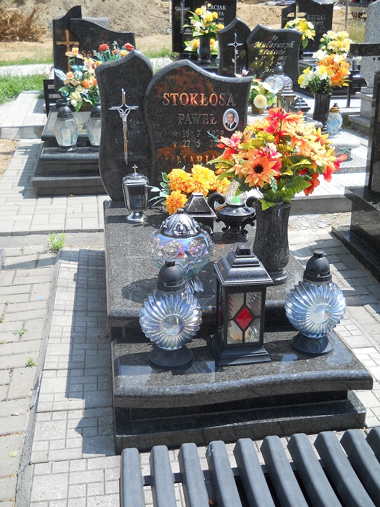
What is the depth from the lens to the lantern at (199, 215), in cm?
278.3
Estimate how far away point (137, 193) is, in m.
3.067
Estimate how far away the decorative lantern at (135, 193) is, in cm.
312.7
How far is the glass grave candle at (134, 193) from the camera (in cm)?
312.7
